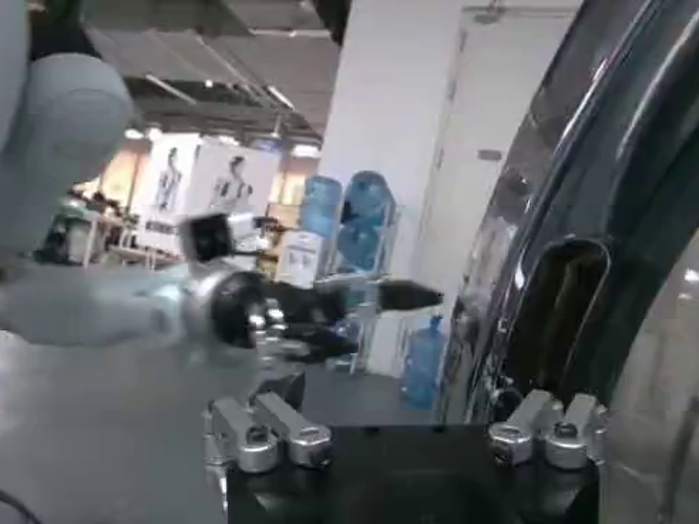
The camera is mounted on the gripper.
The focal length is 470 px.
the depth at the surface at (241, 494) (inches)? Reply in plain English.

Measured from the camera, the surface at (241, 494) is 4.9 inches away.

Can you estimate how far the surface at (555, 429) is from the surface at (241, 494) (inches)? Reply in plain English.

A straight line from the surface at (241, 494) to the surface at (555, 429) would be 3.7 inches long.

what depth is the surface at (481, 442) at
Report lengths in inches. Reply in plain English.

The surface at (481, 442) sits 5.6 inches from the camera.

